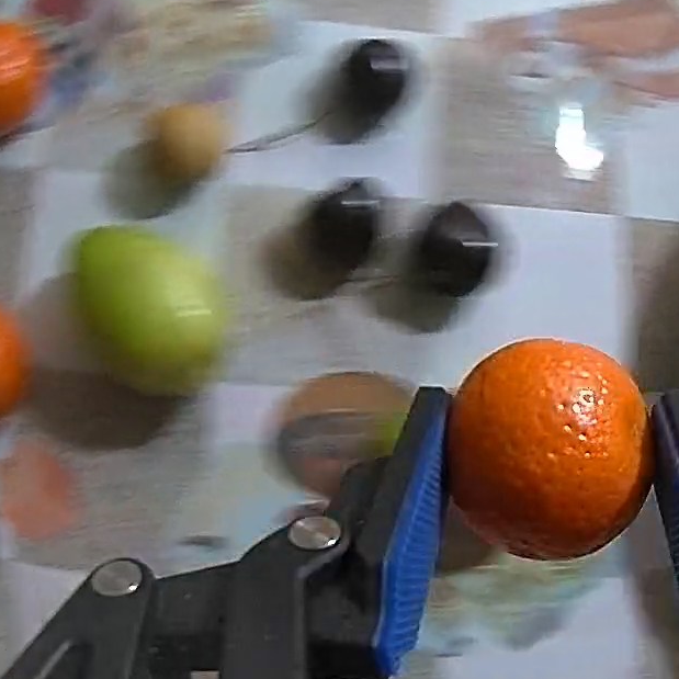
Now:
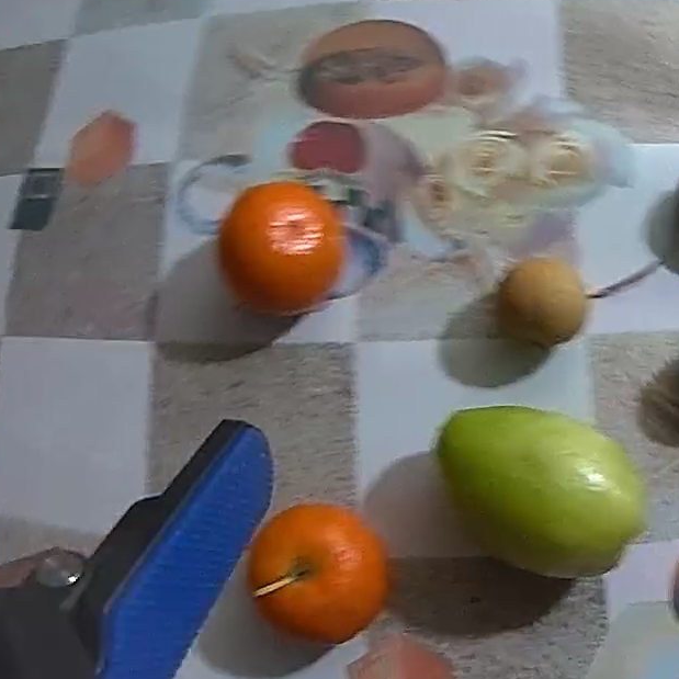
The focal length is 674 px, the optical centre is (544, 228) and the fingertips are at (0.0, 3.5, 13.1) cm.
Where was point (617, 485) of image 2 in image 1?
[192, 306]
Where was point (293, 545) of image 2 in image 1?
out of view
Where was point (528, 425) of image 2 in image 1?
[132, 242]
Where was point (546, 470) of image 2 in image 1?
[132, 278]
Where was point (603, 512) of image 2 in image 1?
[174, 326]
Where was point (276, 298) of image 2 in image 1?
out of view
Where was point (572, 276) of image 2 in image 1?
[217, 125]
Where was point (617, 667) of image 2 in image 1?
[211, 502]
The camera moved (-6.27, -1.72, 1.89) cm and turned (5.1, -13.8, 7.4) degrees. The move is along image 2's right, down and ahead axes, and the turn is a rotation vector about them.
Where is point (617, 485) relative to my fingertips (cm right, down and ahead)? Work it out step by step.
In image 1: (192, 306)
Lens distortion: too large to triangulate
Depth by eye ≈ 14.8 cm
Right of the camera ≈ 1.7 cm
Down from the camera ≈ 6.0 cm
Offset = (right, down, depth) - fingertips = (1.7, 6.0, 14.8) - (0.0, 3.5, 13.1) = (1.7, 2.5, 1.7) cm
Between the fingers? no
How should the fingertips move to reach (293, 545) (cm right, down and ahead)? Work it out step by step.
In image 1: out of view, so can't triangulate
Depth by eye ≈ 14.0 cm
Right of the camera ≈ -6.0 cm
Down from the camera ≈ 7.6 cm
Offset = (right, down, depth) - fingertips = (-6.0, 7.6, 14.0) - (0.0, 3.5, 13.1) = (-6.0, 4.1, 0.9) cm
Between the fingers? no
